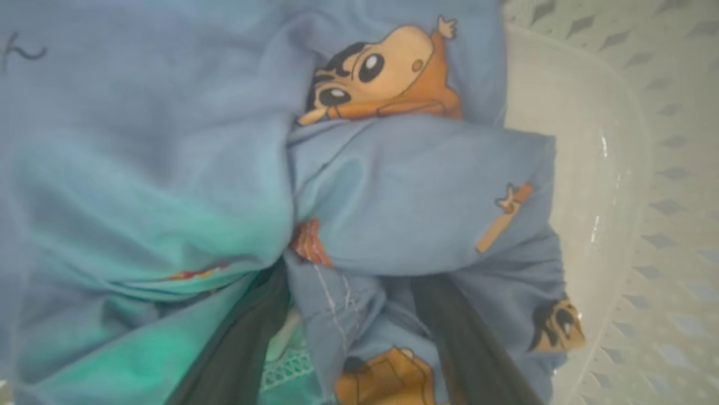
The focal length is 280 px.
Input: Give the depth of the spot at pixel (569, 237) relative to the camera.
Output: roughly 85 mm
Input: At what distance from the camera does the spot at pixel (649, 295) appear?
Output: roughly 76 mm
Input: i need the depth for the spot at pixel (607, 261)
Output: roughly 83 mm
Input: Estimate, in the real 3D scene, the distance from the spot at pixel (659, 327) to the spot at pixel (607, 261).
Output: roughly 22 mm
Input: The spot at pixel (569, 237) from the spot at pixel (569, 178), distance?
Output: roughly 19 mm
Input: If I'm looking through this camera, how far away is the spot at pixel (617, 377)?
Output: roughly 83 mm
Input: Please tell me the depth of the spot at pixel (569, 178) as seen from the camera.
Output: roughly 80 mm
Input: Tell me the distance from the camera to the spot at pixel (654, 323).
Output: roughly 75 mm
